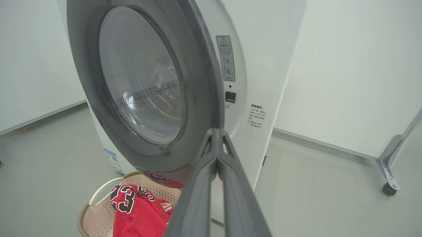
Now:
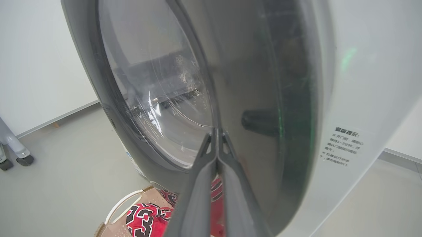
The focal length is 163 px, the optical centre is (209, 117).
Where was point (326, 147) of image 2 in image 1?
[249, 117]
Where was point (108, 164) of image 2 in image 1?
[82, 165]
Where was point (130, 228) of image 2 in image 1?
[114, 203]
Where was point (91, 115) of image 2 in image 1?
[61, 121]
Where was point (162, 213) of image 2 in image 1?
[142, 189]
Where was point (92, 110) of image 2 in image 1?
[62, 115]
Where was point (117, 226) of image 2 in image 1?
[99, 209]
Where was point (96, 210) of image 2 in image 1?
[73, 205]
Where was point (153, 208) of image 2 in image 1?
[135, 185]
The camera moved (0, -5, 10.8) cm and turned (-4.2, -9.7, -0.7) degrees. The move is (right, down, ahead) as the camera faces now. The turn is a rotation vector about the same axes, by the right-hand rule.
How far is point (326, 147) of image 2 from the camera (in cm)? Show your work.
Match in image 1: (249, 117)
Lens distortion: small
Without the rotation = (249, 117) rotated by (4.2, 9.7, 0.7) degrees = (280, 105)
Parallax in x = 280 - 326 = -46 px
Pixels from centre = 280 - 209 = 71 px
Depth = (focal length * move right - pixels from centre * move ahead) / parallax = (163 * 0 - 71 * 10.8) / (-46) = (0 - 766.8) / (-46) = -766.8 / (-46) = 16.7 cm
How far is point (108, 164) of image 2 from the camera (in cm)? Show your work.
Match in image 1: (82, 165)
Lens distortion: small
Without the rotation = (82, 165) rotated by (4.2, 9.7, 0.7) degrees = (123, 147)
Parallax in y = 147 - 164 = -17 px
Pixels from centre = 147 - 117 = 30 px
Depth = (focal length * move down - pixels from centre * move ahead) / parallax = (163 * (-5) - 30 * 10.8) / (-17) = (-815 - 324) / (-17) = -1139 / (-17) = 67.0 cm
